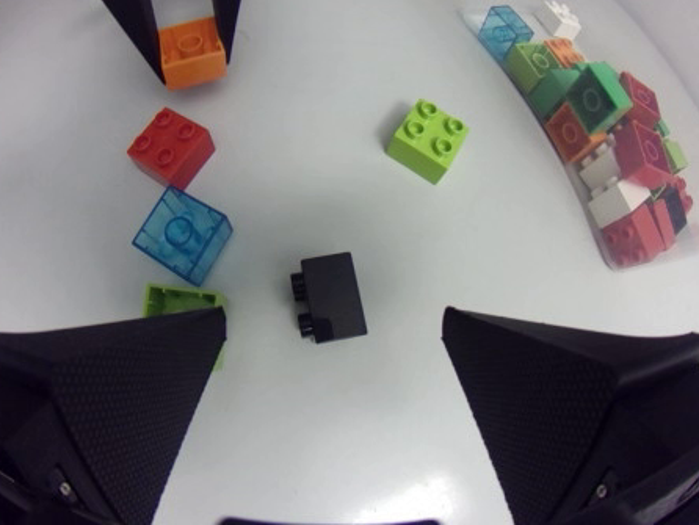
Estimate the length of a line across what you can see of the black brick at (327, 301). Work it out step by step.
Actual size ≈ 3.1 cm
Opposite edges: (320, 255), (334, 340)
Size in pixels = √((334 - 320)² + (340 - 255)²) = 86 px
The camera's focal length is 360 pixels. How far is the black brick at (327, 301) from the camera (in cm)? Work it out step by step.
Depth = focal length × actual size / size in pixels = 360 × 3.1 / 86 = 13.0 cm
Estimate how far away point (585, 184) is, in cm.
18.4
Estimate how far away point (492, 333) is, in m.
0.075
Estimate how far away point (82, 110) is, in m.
0.176
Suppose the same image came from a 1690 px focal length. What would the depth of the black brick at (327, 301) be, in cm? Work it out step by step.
Depth = focal length × actual size / size in pixels = 1690 × 3.1 / 86 = 60.9 cm
